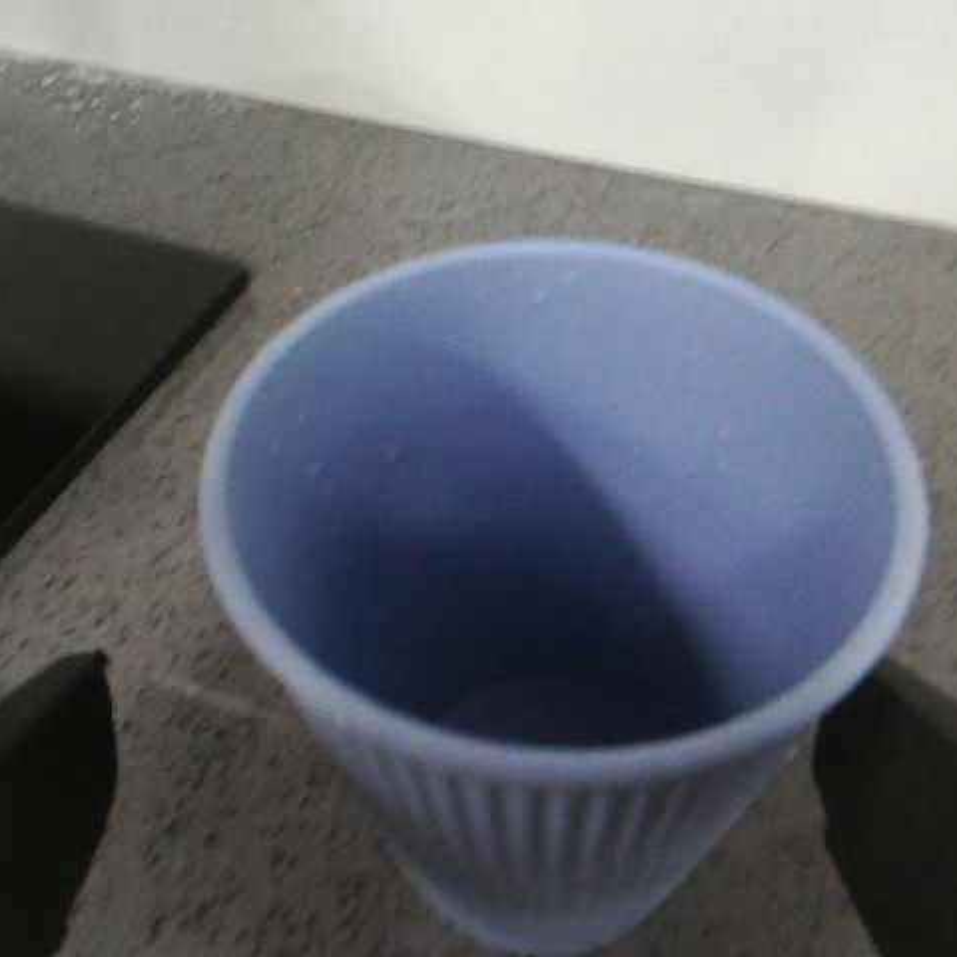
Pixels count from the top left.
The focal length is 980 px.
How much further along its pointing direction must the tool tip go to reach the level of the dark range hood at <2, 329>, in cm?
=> About 18.7 cm.
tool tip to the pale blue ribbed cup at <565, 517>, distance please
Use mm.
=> About 64 mm.
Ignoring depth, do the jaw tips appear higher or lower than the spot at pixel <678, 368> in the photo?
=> Lower.
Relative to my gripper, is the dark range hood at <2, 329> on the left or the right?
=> Left.
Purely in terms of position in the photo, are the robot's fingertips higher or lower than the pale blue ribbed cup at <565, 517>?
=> Lower.
